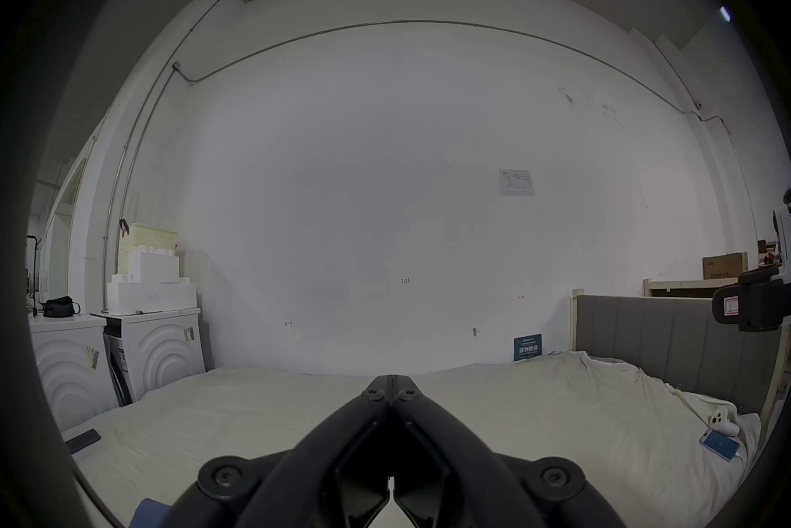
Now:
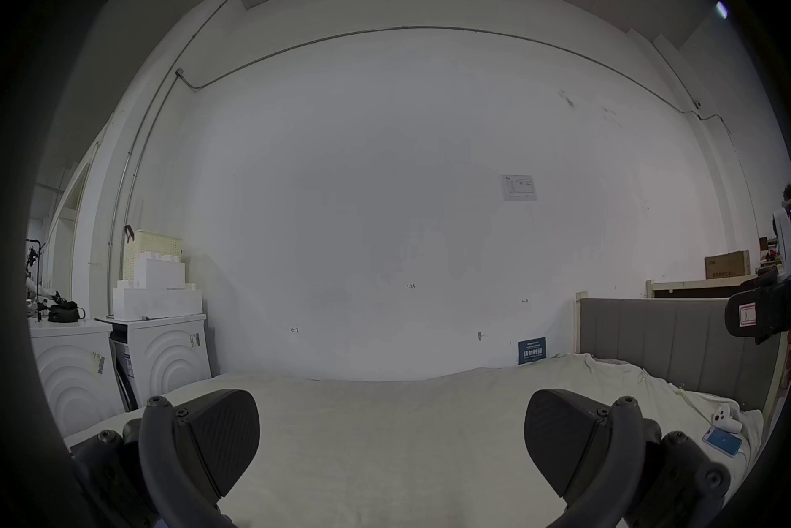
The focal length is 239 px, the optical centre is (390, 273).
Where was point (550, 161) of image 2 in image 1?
[548, 157]
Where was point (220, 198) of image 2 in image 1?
[215, 192]
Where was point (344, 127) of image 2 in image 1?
[340, 120]
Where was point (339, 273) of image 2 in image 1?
[334, 267]
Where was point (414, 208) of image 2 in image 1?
[410, 202]
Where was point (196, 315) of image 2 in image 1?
[190, 309]
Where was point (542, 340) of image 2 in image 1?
[538, 336]
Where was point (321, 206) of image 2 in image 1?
[316, 200]
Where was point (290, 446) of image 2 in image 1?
[281, 441]
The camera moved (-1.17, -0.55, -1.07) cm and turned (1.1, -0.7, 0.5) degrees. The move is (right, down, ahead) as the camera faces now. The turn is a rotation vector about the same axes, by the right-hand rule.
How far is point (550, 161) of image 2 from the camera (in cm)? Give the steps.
Same point in image 1: (548, 157)
Lens distortion: too large to triangulate
Depth by eye ≈ 119.4 cm
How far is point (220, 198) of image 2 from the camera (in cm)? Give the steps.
Same point in image 1: (215, 192)
Lens distortion: too large to triangulate
Depth by eye ≈ 132.3 cm
